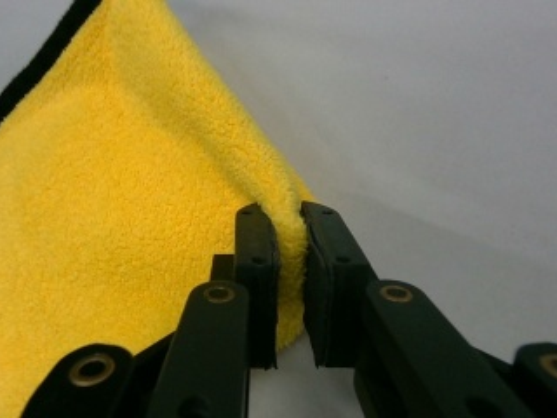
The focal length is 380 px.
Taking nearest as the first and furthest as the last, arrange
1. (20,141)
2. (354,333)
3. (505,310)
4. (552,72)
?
(354,333) → (505,310) → (552,72) → (20,141)

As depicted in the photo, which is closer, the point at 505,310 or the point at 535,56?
the point at 505,310

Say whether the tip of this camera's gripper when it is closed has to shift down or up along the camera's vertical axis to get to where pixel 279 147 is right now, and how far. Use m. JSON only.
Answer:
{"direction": "up", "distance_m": 0.029}

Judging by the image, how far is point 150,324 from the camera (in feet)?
0.33

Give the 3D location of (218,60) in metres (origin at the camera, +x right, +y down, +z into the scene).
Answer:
(-0.026, -0.065, 0.164)

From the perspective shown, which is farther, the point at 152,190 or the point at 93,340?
the point at 152,190

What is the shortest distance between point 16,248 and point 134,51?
8.5cm

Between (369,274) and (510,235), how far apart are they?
5.7cm

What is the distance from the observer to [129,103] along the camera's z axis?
150 mm

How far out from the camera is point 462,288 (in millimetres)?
105

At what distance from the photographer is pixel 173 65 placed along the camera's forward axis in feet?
0.42

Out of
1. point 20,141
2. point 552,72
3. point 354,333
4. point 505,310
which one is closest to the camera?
point 354,333

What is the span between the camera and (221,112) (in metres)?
0.12

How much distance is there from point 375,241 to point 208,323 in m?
0.07

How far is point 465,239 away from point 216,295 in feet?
0.25

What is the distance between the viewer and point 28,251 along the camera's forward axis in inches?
4.96

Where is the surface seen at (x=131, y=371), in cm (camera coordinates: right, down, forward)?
(-2.2, 2.4, 5.4)

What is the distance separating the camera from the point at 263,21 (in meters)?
0.17

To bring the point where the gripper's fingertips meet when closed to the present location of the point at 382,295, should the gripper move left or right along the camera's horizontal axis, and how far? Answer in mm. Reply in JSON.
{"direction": "right", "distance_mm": 18}

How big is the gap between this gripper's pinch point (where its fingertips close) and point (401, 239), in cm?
3.6

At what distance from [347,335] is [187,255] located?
0.05 m

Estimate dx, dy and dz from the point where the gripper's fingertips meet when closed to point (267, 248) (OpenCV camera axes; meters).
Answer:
(-0.003, 0.002, -0.033)

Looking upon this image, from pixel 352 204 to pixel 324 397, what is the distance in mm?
57

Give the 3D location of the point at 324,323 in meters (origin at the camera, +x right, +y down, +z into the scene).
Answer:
(0.009, 0.022, 0.074)

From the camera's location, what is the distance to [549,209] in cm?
10.8

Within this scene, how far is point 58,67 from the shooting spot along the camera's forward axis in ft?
0.52

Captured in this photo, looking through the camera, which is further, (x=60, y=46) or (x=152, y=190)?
(x=60, y=46)
